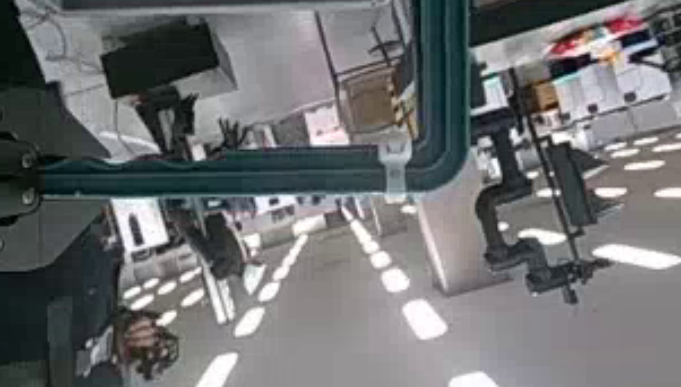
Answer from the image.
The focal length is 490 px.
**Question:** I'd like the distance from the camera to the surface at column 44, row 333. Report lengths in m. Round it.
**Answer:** 0.88 meters

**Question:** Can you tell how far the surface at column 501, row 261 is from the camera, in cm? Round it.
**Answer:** 170 centimeters

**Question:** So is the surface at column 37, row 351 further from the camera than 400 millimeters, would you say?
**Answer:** Yep

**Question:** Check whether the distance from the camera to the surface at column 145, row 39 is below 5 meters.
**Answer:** Yep

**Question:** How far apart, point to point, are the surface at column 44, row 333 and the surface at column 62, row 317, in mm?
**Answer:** 44 millimeters

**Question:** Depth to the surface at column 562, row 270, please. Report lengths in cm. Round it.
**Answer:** 172 centimeters

